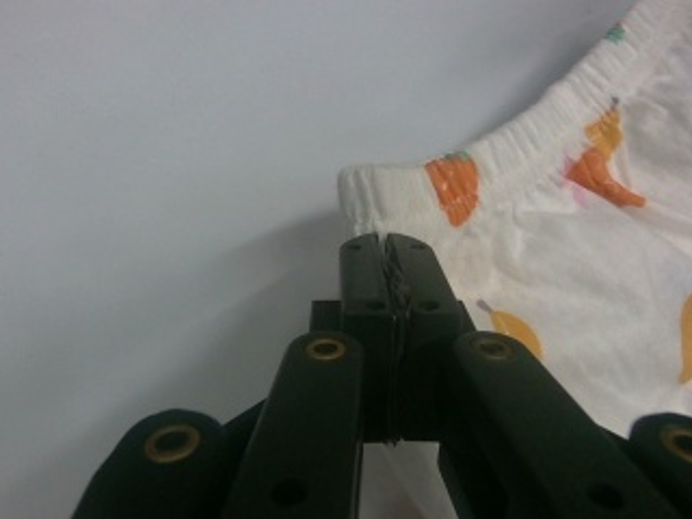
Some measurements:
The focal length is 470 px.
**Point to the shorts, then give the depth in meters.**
(613, 249), 0.142 m

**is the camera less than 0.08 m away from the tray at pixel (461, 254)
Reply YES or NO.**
not in the image

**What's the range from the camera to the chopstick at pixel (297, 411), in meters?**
no chopstick in view

